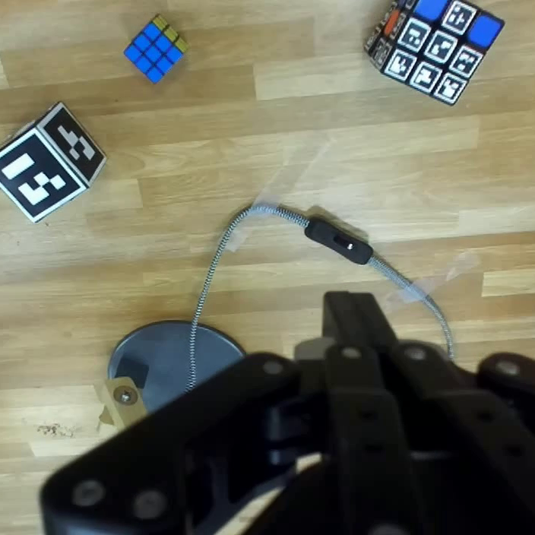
From the image, the width of the small cube at <154, 49> is estimated at 0.035 m.
In the real scene, the large tag cube at <44, 162> and the black inline switch at <338, 240> are separated by 0.234 m, point to point.
The z-distance from the camera to the large tag cube at <44, 162> is 0.383 m.
Seen from the camera, the bigger patterned cube at <435, 44> lies at a depth of 0.340 m.
